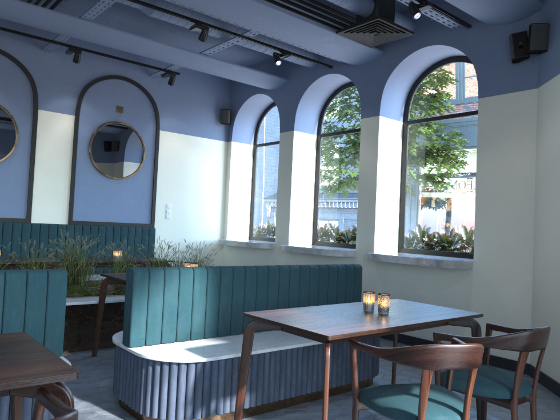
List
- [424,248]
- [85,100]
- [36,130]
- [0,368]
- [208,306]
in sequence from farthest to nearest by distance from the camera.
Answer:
[85,100]
[36,130]
[424,248]
[208,306]
[0,368]

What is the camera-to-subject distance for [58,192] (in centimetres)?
698

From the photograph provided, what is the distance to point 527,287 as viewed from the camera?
15.6 ft

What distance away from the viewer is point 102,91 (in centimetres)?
736

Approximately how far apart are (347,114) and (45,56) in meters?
4.25

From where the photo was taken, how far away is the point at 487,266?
200 inches

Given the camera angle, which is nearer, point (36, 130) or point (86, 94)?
point (36, 130)

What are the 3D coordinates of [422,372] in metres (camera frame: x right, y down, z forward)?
(0.62, 0.70, 2.20)

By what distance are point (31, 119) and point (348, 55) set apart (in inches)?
167

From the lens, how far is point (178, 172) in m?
8.17

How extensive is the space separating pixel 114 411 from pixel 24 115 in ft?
15.8

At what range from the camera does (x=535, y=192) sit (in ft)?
15.6

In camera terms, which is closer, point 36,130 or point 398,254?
point 398,254

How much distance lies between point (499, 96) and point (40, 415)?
16.1ft

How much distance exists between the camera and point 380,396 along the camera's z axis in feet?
8.00

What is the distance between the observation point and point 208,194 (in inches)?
336

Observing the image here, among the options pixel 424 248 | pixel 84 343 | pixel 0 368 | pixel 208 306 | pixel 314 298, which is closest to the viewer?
pixel 0 368

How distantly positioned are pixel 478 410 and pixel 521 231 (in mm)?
2146

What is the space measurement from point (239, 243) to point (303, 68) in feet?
9.18

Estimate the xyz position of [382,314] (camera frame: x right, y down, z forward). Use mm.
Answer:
(630, 638, 3118)

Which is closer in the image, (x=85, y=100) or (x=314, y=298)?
(x=314, y=298)

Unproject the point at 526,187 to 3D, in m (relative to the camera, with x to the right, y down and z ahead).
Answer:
(2.34, -0.22, 4.82)

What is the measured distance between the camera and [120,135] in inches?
297
